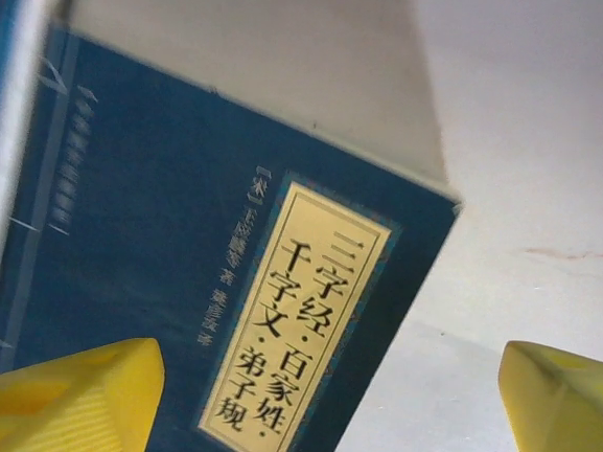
The blue cover at (x=145, y=166) lies to the gripper's left.
Relative to where the jaws point in the wrist view, the blue cover at (x=145, y=166) is 2.9 centimeters up.
The camera sees the blue cover at (x=145, y=166) at a depth of 12.6 centimeters.
